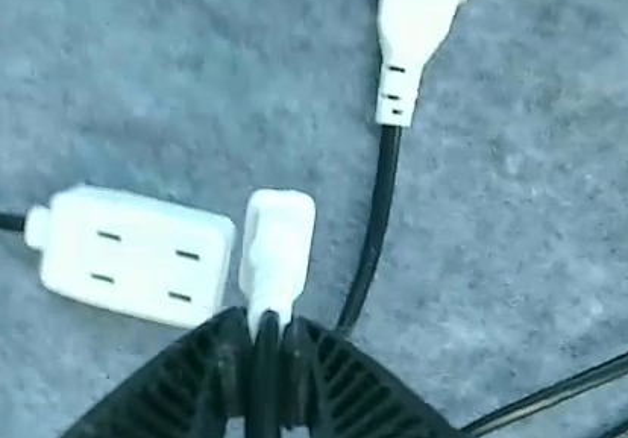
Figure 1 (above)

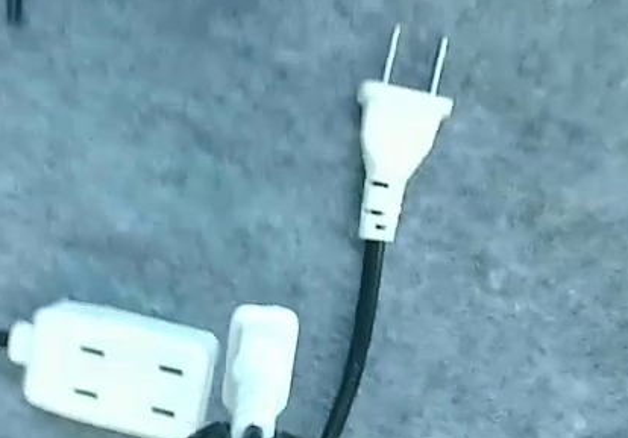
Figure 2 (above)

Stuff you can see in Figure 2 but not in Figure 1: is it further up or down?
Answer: Up.
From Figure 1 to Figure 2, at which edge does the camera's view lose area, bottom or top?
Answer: Bottom.
